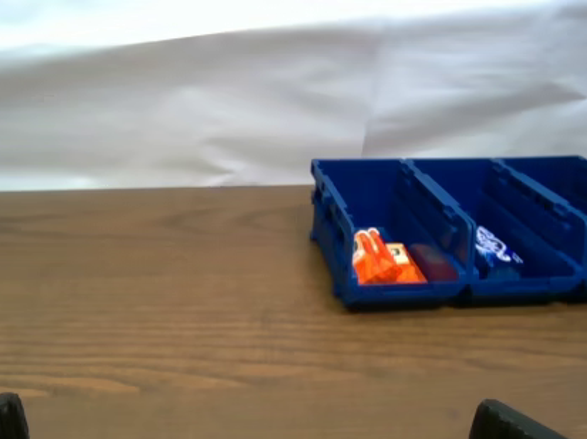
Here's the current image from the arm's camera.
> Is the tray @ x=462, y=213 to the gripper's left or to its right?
right
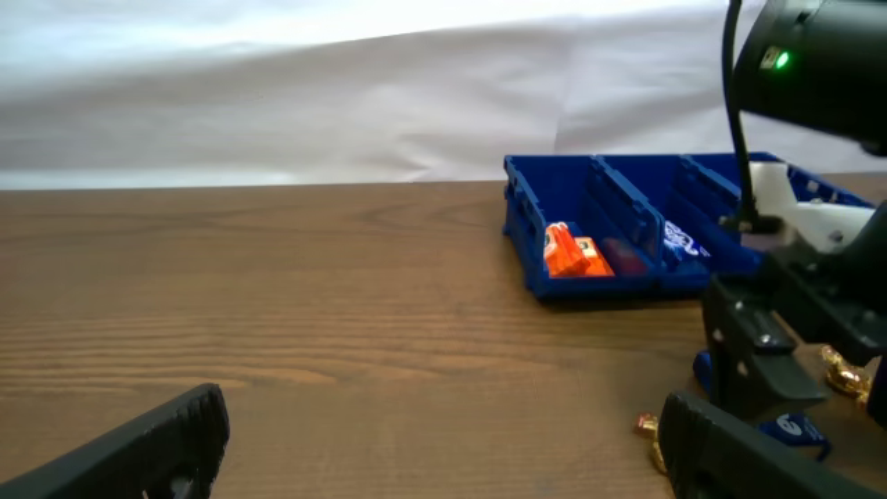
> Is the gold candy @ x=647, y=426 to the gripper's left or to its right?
right
